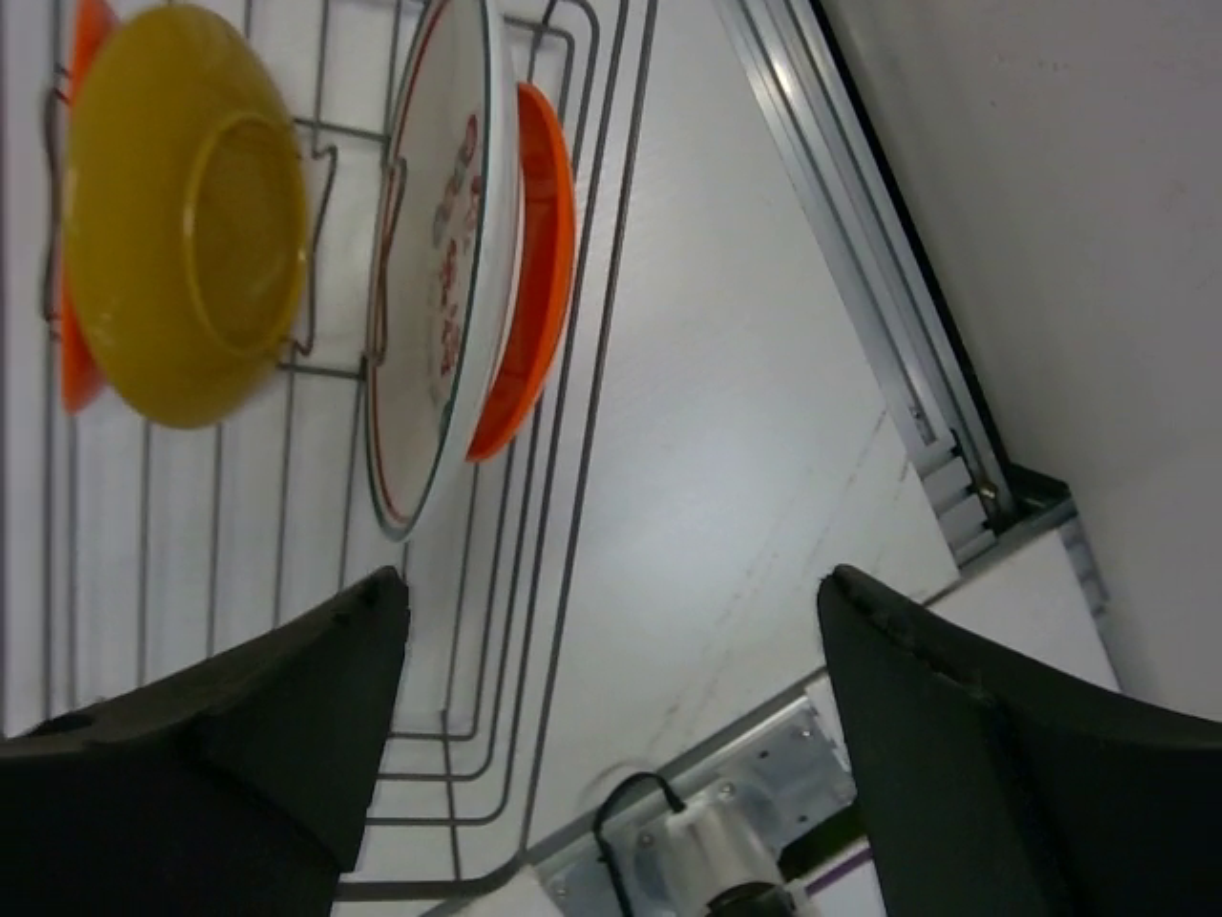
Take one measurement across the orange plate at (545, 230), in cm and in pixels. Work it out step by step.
Real size: about 11.6 cm
Edges: (508, 441), (555, 108)
Size in pixels = sqrt((555 - 508)^2 + (441 - 108)^2) = 336 px
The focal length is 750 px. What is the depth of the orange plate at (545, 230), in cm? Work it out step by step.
Distance = focal length * real size / size in pixels = 750 * 11.6 / 336 = 25.9 cm
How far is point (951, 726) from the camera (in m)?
0.09
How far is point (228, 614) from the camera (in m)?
0.38
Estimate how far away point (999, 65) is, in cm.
33.4
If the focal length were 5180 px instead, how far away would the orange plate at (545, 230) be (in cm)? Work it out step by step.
Distance = focal length * real size / size in pixels = 5180 * 11.6 / 336 = 178.8 cm
